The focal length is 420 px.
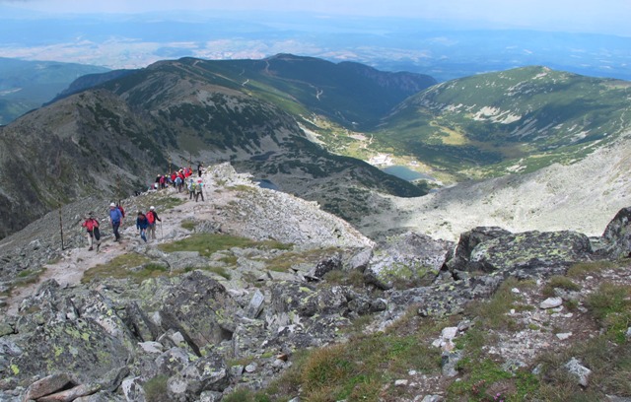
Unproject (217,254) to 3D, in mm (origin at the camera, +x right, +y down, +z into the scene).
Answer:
(-7242, 3967, 30766)

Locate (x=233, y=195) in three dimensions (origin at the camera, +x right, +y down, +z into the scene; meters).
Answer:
(-10.76, -0.71, 54.47)

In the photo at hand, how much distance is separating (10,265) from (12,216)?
46580 mm

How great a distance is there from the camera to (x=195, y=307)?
1606 cm

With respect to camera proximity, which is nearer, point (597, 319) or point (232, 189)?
point (597, 319)

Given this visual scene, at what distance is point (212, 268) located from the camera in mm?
25172

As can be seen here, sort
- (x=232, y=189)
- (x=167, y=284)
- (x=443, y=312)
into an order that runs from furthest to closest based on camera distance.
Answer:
(x=232, y=189), (x=167, y=284), (x=443, y=312)

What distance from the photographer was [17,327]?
51.4 feet

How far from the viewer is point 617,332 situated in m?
9.59

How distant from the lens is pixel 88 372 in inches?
486

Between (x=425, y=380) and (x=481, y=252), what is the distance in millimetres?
8983

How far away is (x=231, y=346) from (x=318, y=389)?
5552mm

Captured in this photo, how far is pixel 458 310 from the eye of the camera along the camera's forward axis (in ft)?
41.6

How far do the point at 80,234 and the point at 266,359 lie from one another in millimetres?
32102

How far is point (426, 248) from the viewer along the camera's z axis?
20.2 m

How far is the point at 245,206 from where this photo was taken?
51531 millimetres

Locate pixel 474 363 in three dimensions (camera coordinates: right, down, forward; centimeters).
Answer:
(375, 382, 980)

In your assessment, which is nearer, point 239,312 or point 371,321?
point 371,321

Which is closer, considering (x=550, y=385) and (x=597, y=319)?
(x=550, y=385)

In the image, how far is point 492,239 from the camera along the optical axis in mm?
18078

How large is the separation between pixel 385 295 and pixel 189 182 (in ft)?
122

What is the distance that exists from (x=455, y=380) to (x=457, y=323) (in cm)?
255

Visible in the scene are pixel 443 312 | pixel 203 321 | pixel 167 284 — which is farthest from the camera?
pixel 167 284
